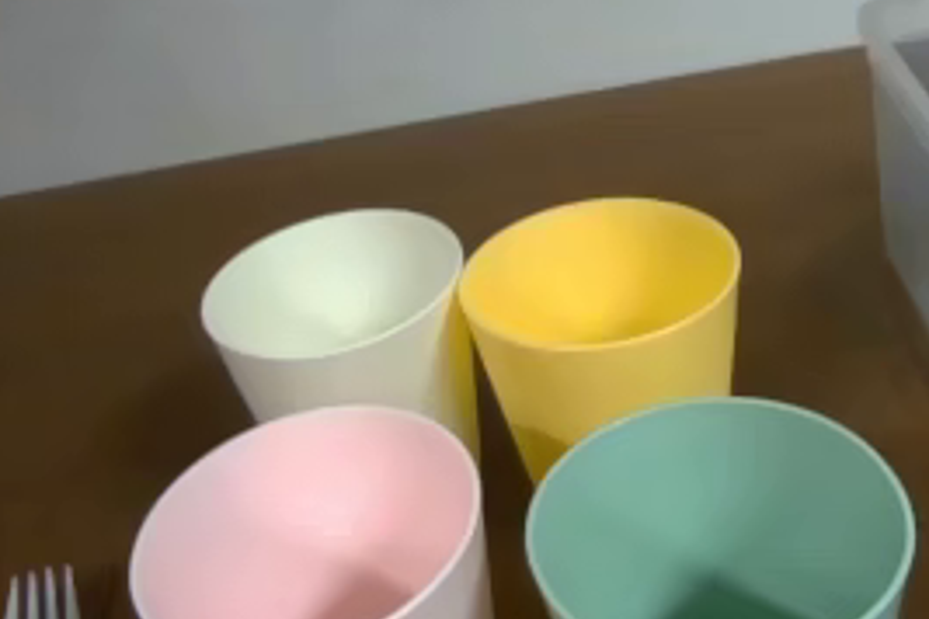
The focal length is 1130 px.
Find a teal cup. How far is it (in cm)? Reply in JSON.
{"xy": [721, 512], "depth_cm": 26.8}
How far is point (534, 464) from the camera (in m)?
0.327
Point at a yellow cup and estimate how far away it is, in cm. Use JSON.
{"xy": [607, 276], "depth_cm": 34.6}
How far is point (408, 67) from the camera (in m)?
0.598
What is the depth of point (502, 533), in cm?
34.8
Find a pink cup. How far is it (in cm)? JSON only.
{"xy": [311, 540], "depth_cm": 28.3}
